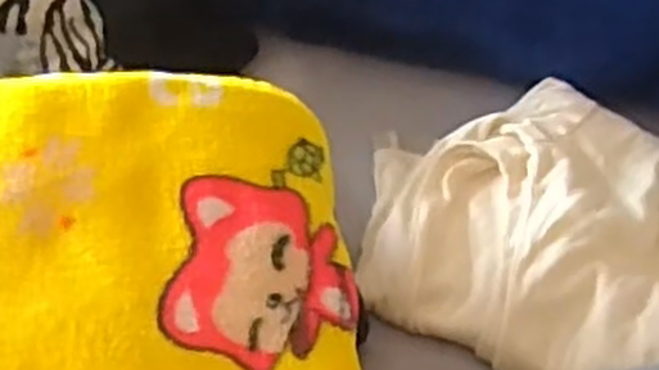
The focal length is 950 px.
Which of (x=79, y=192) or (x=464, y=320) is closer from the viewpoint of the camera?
(x=79, y=192)

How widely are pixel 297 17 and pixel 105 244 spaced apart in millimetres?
382

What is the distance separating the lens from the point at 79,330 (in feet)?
1.576

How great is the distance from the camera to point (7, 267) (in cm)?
49.3

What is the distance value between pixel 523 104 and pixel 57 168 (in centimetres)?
39.8

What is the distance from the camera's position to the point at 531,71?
0.773m

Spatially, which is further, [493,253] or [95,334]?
[493,253]

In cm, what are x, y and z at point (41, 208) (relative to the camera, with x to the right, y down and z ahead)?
(-14.7, 1.1, 50.5)

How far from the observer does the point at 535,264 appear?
671mm

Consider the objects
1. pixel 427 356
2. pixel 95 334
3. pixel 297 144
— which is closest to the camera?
pixel 95 334

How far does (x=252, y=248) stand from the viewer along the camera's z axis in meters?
0.511

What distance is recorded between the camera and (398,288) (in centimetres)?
67.9

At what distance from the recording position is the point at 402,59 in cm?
82.8

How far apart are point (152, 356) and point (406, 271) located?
0.248 meters

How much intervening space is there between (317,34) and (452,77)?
125 mm

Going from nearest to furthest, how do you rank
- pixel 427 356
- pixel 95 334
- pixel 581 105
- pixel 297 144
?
pixel 95 334 → pixel 297 144 → pixel 427 356 → pixel 581 105

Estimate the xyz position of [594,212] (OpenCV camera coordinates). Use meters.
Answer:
(0.194, 0.020, 0.691)

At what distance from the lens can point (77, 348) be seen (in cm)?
47.6

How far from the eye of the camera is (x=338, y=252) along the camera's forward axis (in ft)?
1.773

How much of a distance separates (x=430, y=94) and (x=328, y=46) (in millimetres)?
105

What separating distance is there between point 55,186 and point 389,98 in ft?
1.193

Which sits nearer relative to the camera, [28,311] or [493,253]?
[28,311]

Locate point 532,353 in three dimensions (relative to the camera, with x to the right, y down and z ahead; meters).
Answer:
(0.138, 0.113, 0.650)
